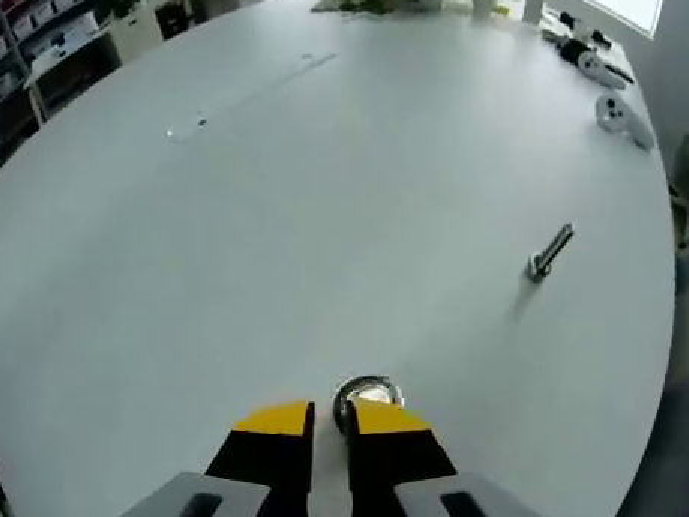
i need the depth for the spot at (448, 89)
=> 380 mm
So how far away from us is the spot at (273, 107) in this picture?
=> 363 mm
Which is nearest the camera out of the spot at (500, 175) and the spot at (138, 47)?
=> The spot at (500, 175)
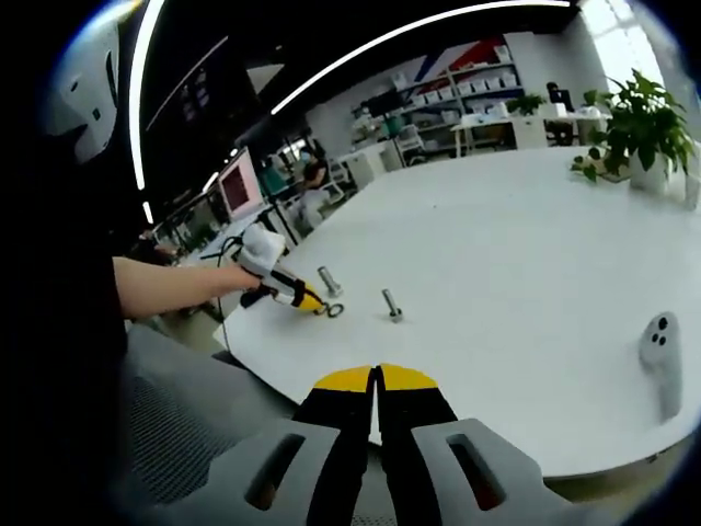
i need the depth for the spot at (539, 157)
=> 688 mm
So how far away from us is the spot at (186, 334) in this picture?
=> 2419 mm
Which is nearest the camera out of the spot at (399, 95) and the spot at (406, 65)?
=> The spot at (399, 95)
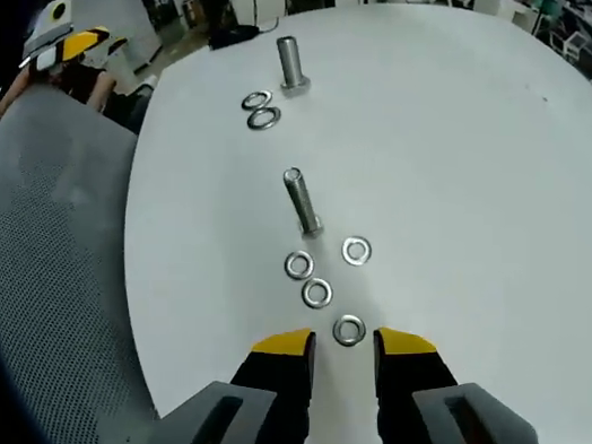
i need the depth for the spot at (268, 227)
=> 172 mm
So how far away from us is the spot at (478, 188) in this picture?
=> 149 mm
Which is nearest the camera out of the spot at (347, 349) and the spot at (364, 132)?
=> The spot at (347, 349)
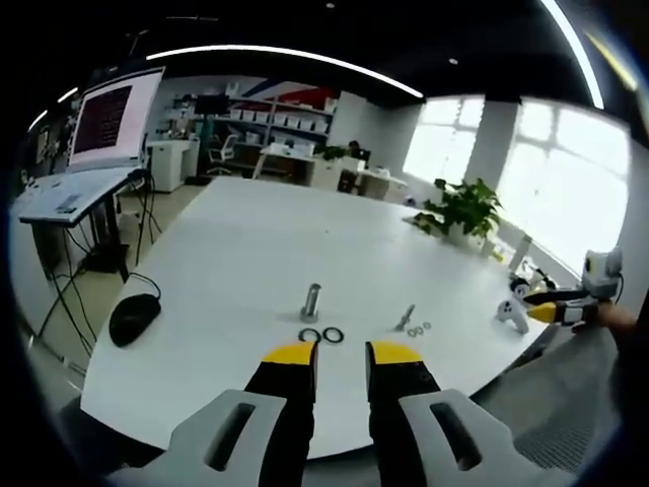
i need the depth for the spot at (300, 175)
=> 4286 mm
So how far away from us is the spot at (456, 172) in this picture?
=> 2766 mm
Which is nearest the camera out of the spot at (486, 156) and the spot at (195, 266)?
=> The spot at (195, 266)
